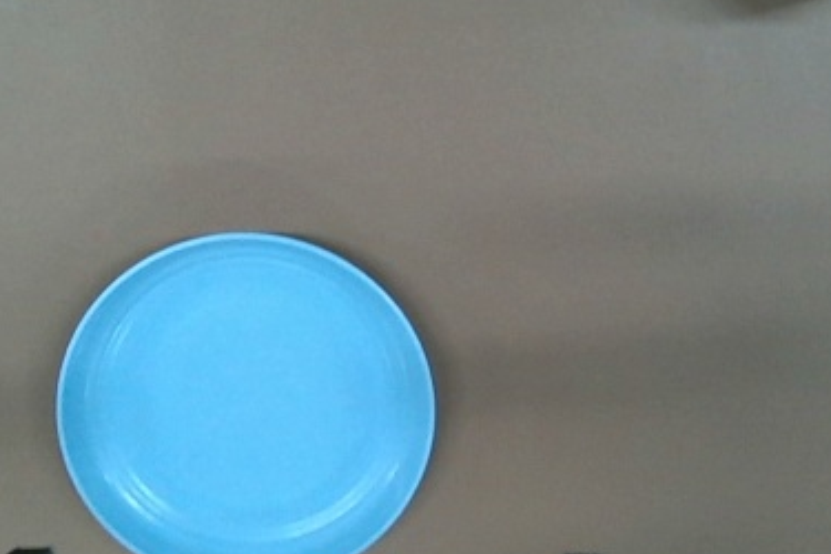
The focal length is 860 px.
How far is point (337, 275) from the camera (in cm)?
45.4
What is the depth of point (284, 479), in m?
0.480
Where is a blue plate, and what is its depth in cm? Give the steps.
Position in the image: (247, 408)
Endpoints: (58, 409), (433, 409)
Size in the image = 433 − 58 = 375 px
Real size ≈ 19.8 cm
Depth = focal length × real size / size in the image = 860 × 19.8 / 375 = 45.4 cm
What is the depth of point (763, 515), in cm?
50.2
